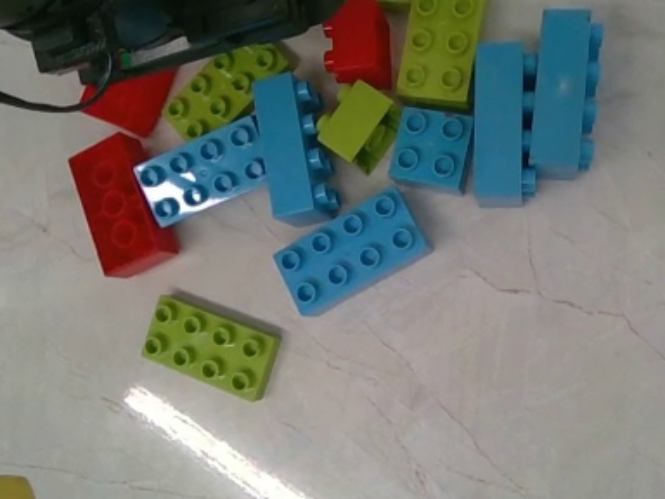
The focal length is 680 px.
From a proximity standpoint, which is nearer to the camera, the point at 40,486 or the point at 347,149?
the point at 347,149

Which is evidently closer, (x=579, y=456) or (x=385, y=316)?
(x=579, y=456)

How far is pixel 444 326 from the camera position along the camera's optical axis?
301mm

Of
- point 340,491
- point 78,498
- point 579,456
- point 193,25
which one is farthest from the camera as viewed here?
point 78,498

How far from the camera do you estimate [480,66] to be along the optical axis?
276mm

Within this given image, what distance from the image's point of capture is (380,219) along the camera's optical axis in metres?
0.295

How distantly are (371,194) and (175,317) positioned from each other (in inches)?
4.36

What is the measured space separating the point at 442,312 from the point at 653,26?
154 mm

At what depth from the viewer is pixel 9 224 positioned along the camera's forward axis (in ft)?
1.232

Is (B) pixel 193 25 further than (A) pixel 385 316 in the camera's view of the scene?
No

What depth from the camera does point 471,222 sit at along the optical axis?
0.991 feet

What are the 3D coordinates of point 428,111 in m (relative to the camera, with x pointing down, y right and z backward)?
(-0.060, 0.042, -0.293)

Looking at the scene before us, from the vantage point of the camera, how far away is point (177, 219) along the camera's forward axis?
0.325m

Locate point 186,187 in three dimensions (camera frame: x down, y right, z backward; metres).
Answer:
(-0.029, -0.068, -0.319)

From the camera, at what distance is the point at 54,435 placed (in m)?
0.354

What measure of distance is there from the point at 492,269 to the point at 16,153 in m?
0.265

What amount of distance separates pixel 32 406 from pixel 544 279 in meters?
0.267

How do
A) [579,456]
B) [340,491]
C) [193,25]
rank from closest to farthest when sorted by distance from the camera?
[193,25], [579,456], [340,491]

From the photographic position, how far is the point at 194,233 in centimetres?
34.1

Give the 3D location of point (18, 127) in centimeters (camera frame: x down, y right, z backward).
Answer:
(-6.7, -17.3, -38.0)

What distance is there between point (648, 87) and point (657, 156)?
31mm

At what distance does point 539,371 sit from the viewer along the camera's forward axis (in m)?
0.287

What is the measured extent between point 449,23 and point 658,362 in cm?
16.9
